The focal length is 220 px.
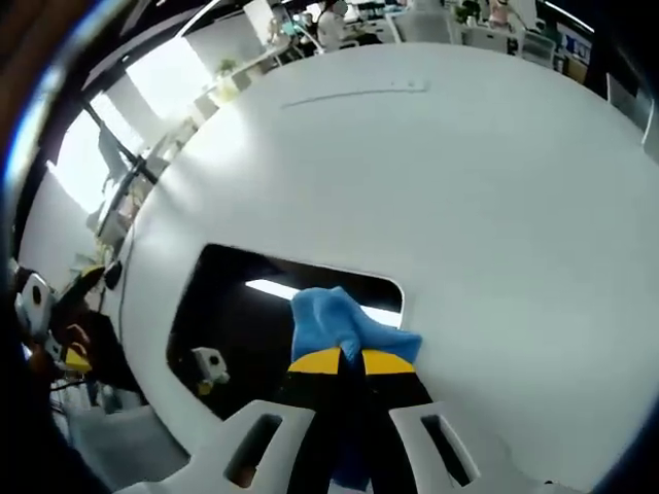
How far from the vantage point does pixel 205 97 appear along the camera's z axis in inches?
110.75

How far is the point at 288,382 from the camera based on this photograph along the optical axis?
72 mm

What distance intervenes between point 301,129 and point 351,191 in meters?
0.175

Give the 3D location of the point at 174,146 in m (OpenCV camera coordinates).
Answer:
(-3.376, -2.140, 3.023)

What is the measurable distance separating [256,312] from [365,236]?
0.107 meters

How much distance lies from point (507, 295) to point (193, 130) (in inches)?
202.99

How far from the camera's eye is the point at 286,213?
0.685ft

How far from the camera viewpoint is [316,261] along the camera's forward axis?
0.173m

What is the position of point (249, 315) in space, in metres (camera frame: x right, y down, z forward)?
(-0.076, 0.052, 0.163)

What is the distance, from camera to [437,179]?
0.581 feet

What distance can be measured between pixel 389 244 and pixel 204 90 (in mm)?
4802

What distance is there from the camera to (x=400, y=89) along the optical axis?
28.3 cm

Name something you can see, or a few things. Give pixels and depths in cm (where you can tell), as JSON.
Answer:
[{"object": "mirror", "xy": [268, 329]}, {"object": "bunched blue cleaning cloth", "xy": [336, 325], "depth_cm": 11.3}]

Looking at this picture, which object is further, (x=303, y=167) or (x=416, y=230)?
(x=303, y=167)

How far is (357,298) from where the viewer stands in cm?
14.4

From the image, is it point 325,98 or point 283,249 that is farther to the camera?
point 325,98

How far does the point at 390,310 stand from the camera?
0.134 metres

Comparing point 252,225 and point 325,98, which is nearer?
point 252,225
